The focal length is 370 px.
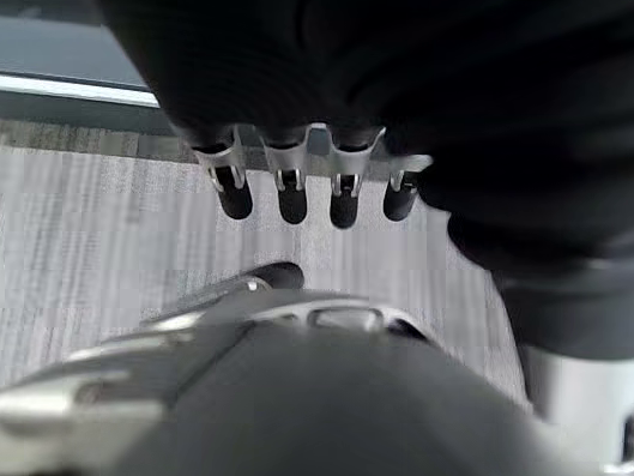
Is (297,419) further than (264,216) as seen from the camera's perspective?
No

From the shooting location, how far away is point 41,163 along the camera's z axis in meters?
0.637

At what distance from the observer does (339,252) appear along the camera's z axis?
63.8 cm

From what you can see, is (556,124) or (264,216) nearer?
(556,124)

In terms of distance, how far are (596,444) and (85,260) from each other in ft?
2.161

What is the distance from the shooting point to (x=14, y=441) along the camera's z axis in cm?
11.2

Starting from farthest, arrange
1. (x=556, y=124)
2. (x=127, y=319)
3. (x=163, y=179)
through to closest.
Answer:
(x=163, y=179), (x=127, y=319), (x=556, y=124)

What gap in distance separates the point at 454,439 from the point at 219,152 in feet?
0.399

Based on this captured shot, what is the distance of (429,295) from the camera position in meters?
0.639

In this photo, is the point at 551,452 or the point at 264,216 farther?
the point at 264,216

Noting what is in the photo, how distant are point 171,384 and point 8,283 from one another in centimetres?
63.0

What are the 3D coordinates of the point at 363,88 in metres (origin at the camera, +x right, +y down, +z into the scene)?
(0.009, -0.027, 0.070)

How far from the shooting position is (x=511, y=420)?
64 millimetres

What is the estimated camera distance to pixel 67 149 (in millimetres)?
651

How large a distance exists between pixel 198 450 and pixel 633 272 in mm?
81

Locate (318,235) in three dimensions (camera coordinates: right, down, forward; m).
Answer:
(0.003, -0.003, 0.643)

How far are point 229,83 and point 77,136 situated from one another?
27.53 inches

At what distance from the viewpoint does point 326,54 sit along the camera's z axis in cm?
6.7

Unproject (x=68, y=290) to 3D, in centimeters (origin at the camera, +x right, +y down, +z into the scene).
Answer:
(-36.8, 8.0, 58.0)

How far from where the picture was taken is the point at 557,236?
65mm

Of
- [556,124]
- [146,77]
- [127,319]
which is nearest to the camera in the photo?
[556,124]

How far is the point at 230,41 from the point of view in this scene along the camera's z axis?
2.83 inches
